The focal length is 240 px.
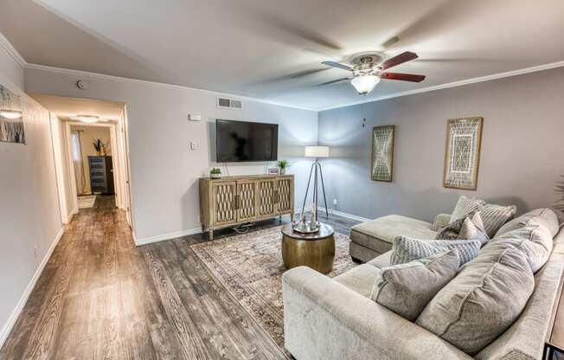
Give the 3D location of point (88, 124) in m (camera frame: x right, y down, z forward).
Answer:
(-4.85, -1.40, 6.14)

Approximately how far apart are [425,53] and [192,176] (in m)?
3.65

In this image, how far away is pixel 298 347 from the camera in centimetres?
156

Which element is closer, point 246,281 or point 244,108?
point 246,281

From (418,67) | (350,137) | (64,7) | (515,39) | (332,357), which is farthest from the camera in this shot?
(350,137)

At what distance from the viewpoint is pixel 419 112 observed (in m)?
4.06

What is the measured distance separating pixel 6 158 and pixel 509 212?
4.63 metres

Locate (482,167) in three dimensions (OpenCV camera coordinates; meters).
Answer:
(2.83, -0.18, 3.46)

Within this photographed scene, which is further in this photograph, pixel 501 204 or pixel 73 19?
pixel 501 204

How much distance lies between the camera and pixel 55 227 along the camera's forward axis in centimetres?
383

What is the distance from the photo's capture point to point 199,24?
2.02 metres

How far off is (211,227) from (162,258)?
2.81 ft

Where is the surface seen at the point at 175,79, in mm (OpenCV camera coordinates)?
(-1530, -1444, 3506)

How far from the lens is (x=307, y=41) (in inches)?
90.4

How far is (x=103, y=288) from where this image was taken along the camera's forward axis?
2.58 m

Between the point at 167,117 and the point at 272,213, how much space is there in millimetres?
2451

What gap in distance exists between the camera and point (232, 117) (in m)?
4.52

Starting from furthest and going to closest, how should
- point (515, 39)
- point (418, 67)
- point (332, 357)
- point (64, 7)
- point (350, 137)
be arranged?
point (350, 137), point (418, 67), point (515, 39), point (64, 7), point (332, 357)

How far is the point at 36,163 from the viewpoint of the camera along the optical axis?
119 inches

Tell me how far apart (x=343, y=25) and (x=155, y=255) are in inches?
138

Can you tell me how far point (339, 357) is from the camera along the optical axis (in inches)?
47.1

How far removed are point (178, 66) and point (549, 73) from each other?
4435 mm

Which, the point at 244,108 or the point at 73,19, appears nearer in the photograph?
the point at 73,19
